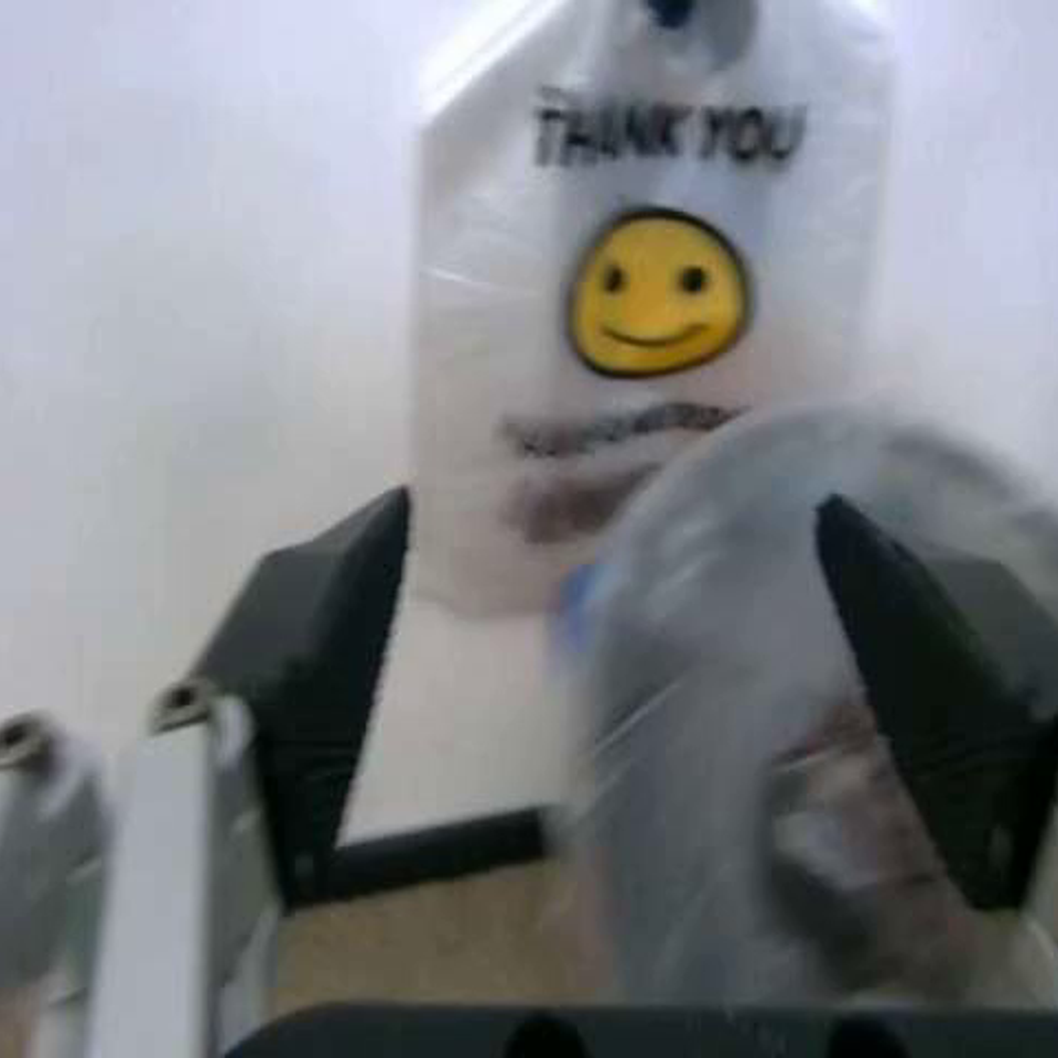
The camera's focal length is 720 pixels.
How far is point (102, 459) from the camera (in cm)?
44.6
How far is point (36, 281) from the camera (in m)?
0.40
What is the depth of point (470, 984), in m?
0.60
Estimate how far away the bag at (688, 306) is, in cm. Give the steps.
Physical span ~ 31.0 cm
Edges: (415, 306), (860, 306)
Span in pixels = 860 - 415 = 445 px
Depth = focal length * physical span / span in pixels = 720 * 31.0 / 445 = 50.2 cm
